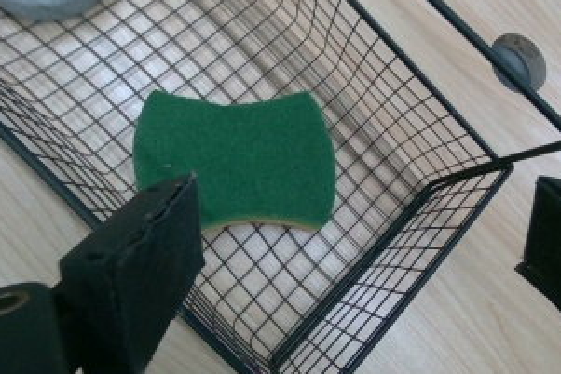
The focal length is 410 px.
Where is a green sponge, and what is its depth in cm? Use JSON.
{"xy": [254, 147], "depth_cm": 20.4}
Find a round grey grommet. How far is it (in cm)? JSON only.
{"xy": [519, 53], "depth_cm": 30.8}
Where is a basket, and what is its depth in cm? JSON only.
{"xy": [228, 25], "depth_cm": 25.0}
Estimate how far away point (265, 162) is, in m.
0.205
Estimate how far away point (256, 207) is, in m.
0.198
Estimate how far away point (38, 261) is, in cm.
20.0
